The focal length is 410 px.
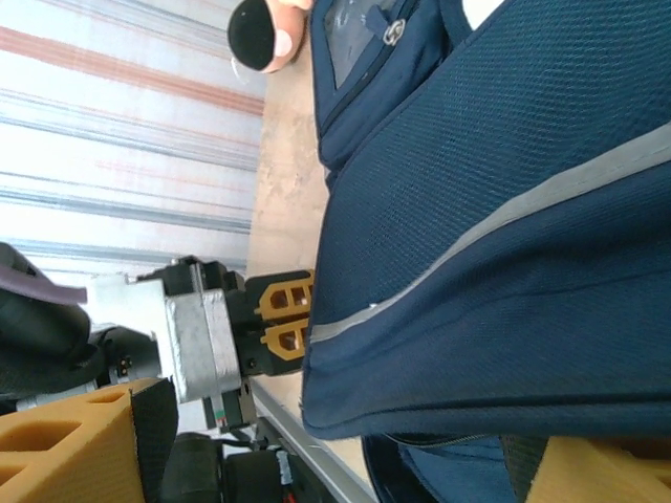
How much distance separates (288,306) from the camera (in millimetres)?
218

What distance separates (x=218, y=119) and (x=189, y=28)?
162 mm

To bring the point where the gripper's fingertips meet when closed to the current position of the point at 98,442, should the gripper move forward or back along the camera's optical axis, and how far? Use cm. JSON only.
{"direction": "back", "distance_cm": 2.7}

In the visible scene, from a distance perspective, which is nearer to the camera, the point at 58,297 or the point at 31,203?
the point at 58,297

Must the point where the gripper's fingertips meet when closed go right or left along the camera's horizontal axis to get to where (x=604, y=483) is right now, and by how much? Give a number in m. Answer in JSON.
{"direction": "right", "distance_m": 0.037}

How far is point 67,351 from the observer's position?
193 millimetres

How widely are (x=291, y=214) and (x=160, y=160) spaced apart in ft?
1.005

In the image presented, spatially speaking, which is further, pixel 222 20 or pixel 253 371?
pixel 222 20

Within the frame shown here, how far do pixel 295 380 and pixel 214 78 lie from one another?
55.8 centimetres

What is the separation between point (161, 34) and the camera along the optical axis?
694mm

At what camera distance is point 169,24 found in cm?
69.9

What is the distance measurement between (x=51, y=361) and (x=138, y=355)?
4.4cm

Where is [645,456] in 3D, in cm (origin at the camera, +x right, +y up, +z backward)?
(4.7, -3.1, -6.1)

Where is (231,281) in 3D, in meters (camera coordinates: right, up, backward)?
(-0.057, -0.017, -0.220)

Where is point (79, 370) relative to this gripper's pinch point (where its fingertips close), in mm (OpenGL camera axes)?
(-127, -23, -105)

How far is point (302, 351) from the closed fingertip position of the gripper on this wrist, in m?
0.117

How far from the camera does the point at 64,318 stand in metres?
0.193

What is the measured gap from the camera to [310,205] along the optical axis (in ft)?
1.599

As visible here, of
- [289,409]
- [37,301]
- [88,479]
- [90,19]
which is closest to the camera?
[88,479]

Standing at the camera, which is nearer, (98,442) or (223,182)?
(98,442)

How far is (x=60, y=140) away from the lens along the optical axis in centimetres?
63.2

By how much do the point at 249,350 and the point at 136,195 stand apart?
1.897ft

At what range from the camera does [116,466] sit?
2.82 inches

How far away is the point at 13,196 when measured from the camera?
60.5cm

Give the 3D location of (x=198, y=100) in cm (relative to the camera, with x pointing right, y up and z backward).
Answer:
(-24.6, 26.7, -72.4)

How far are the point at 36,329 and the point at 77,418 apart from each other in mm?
137

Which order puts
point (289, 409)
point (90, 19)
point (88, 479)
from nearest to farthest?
point (88, 479), point (289, 409), point (90, 19)
